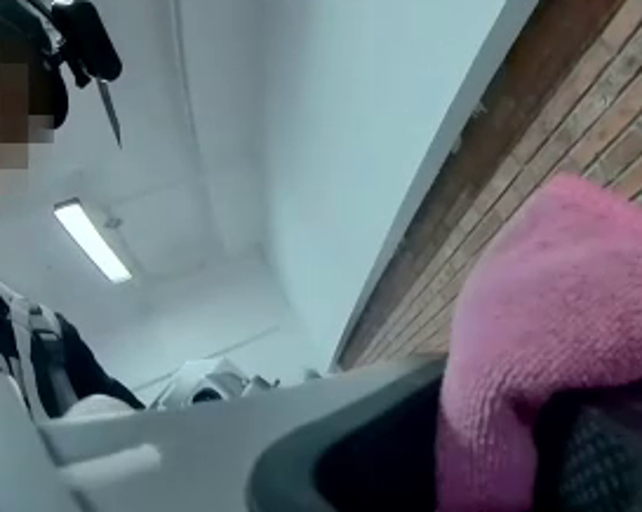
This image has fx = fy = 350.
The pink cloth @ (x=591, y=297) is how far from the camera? 6.3 centimetres.
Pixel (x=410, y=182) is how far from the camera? 102.4 centimetres.
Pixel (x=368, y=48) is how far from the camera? 98.8 centimetres.
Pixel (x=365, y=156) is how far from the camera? 123.9 centimetres.
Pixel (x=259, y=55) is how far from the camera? 231.8 centimetres.
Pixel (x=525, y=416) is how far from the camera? 7.4 centimetres.
